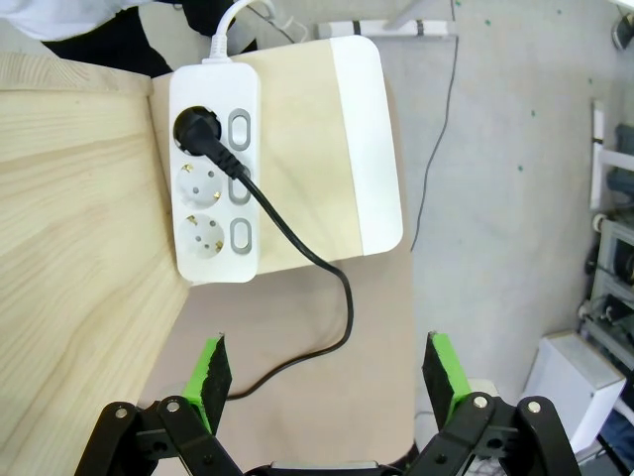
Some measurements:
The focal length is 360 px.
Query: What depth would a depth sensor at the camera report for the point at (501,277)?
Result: 1465 millimetres.
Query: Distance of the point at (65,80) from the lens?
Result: 147 millimetres.
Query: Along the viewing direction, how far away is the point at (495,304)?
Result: 1511 millimetres.
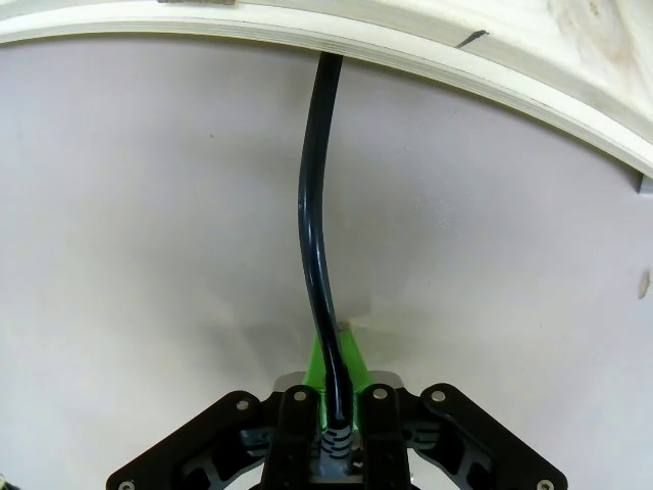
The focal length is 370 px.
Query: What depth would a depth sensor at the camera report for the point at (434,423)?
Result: 95 millimetres.
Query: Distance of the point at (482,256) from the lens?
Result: 144 millimetres.
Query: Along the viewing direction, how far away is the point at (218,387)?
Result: 169 millimetres.
